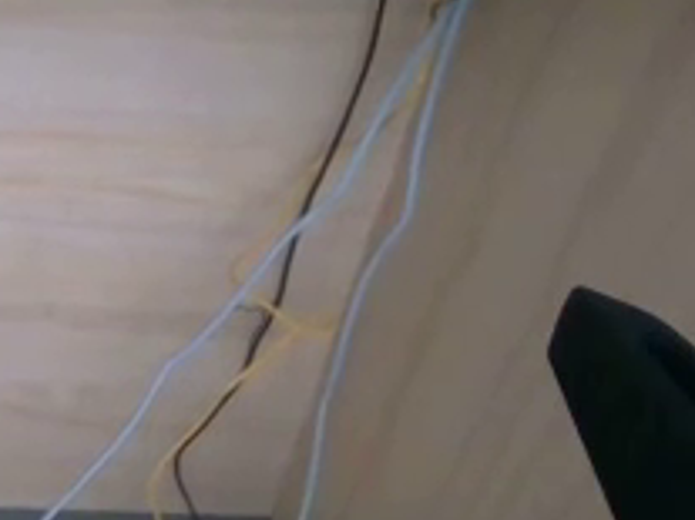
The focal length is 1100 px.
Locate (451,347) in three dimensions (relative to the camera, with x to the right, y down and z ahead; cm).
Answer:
(6.9, 6.4, 82.9)

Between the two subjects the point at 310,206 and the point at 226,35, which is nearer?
the point at 226,35

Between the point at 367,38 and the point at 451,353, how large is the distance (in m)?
0.24

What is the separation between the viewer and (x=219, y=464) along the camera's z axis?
1155 mm

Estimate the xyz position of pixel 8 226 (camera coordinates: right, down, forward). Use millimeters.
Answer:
(-284, -30, 905)

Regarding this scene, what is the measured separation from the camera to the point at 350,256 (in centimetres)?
99.5

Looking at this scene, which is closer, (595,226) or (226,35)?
(595,226)

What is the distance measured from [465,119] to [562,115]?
127 mm

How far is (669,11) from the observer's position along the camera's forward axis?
2.048 feet

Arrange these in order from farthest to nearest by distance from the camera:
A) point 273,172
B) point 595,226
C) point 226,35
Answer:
point 273,172 → point 226,35 → point 595,226

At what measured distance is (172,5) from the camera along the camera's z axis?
815mm

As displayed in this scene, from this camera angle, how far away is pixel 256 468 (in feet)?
3.84

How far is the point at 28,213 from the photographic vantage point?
90.3cm

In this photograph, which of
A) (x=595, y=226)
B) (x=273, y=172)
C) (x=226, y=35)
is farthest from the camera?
(x=273, y=172)

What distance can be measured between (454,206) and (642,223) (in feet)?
0.71

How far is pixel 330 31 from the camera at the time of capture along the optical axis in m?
0.86

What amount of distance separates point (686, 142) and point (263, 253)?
17.76 inches

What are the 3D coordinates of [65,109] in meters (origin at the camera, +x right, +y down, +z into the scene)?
(-0.217, -0.118, 0.847)

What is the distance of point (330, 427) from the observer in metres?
1.04

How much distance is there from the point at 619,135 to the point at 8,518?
76.9cm

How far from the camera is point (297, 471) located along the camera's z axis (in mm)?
1141

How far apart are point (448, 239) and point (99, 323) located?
1.128 feet
